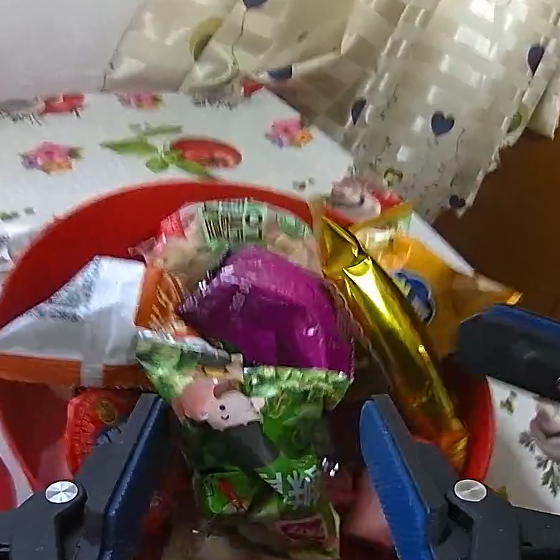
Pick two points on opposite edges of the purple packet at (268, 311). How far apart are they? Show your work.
True size ≈ 5.8 cm
Edge pixels: (212, 275), (351, 365)
Size in pixels = √((351 − 212)² + (365 − 275)²) = 166 px
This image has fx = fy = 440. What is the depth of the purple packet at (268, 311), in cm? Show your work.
Distance = focal length × true size ÷ size in pixels = 440 × 5.8 ÷ 166 = 15.4 cm
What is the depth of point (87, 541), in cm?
6.6
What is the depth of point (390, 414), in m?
0.103
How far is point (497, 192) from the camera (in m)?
0.849
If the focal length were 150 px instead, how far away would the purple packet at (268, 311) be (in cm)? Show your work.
Distance = focal length × true size ÷ size in pixels = 150 × 5.8 ÷ 166 = 5.2 cm
